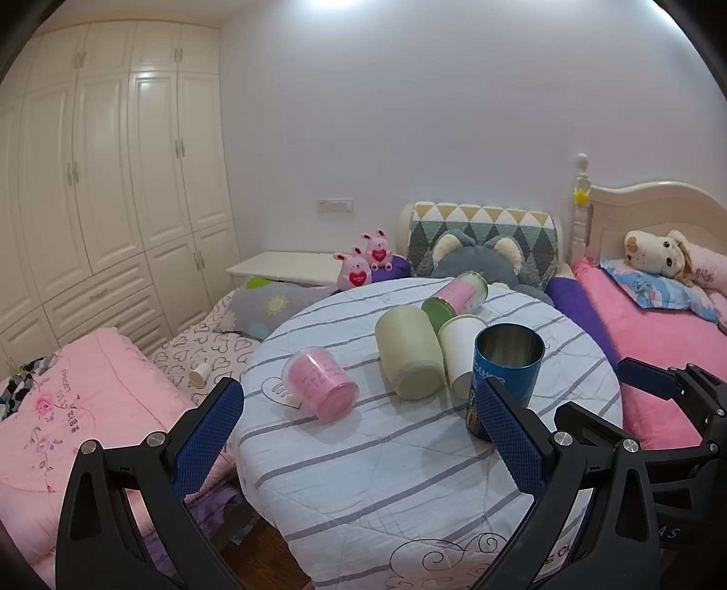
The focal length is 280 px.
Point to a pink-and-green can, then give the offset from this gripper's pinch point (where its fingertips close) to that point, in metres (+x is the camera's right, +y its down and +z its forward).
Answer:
(455, 297), offset (0.148, -0.035, 0.274)

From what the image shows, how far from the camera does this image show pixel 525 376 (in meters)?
0.19

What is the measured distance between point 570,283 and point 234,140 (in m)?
2.15

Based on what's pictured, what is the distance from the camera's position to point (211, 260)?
1.85 metres

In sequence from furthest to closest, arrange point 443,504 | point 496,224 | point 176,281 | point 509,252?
point 176,281
point 496,224
point 509,252
point 443,504

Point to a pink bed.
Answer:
(673, 345)

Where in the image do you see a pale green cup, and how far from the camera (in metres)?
(409, 359), 0.291 metres

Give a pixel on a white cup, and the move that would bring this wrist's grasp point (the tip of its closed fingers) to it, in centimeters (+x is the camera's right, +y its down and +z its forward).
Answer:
(461, 350), offset (12.0, 2.5, 17.0)

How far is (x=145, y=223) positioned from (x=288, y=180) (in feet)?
3.18

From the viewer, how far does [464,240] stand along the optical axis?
1.02 meters

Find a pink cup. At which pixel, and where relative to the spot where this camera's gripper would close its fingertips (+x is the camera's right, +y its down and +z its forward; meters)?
[321, 384], offset (-0.036, 0.052, 0.142)

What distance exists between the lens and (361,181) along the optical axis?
1.40 metres

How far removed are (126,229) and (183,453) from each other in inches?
71.86

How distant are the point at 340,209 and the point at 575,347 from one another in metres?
1.40

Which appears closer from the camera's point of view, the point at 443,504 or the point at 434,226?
the point at 443,504

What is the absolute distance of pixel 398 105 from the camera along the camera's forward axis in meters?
1.12

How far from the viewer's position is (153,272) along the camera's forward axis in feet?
4.75

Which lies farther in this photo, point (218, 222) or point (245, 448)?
point (218, 222)

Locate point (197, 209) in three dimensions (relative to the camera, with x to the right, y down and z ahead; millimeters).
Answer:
(-1119, -622, 1668)

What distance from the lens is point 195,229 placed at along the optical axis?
168.6 centimetres

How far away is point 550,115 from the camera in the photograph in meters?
0.81

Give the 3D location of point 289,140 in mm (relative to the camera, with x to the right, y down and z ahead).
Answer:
(-408, -953, 1474)
